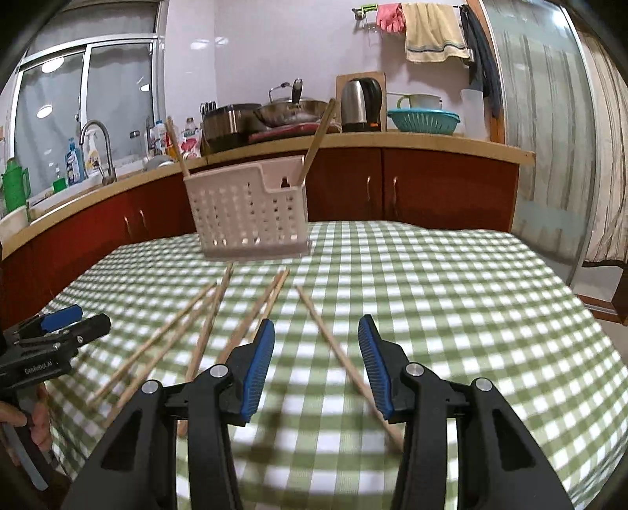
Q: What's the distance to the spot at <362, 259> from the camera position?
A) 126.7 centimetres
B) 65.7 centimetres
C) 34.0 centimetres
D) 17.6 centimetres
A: C
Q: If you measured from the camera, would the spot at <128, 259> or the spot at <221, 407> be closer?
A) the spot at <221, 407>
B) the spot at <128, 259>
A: A
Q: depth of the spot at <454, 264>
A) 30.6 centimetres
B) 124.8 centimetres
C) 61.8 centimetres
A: A
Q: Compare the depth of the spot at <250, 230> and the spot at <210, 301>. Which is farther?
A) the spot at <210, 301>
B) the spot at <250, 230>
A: B
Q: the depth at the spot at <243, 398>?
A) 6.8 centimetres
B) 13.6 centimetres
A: A
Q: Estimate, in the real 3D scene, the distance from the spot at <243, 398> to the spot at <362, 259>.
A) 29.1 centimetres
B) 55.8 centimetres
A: A
